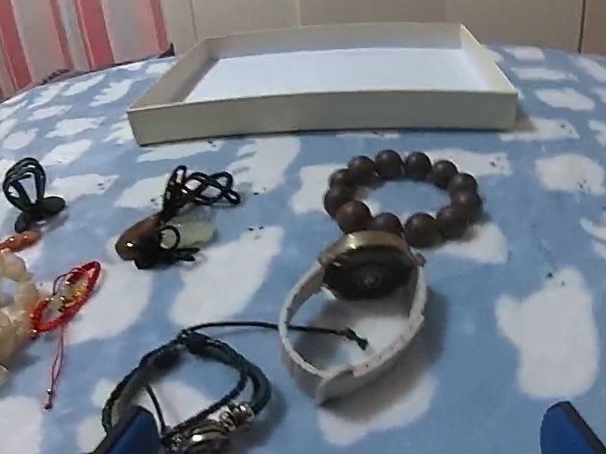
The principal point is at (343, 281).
**Give me the signed offset of the white-strap watch from the camera along each of the axes x right, y down, z forward, in inches.**
(0.3, -0.1, 8.1)

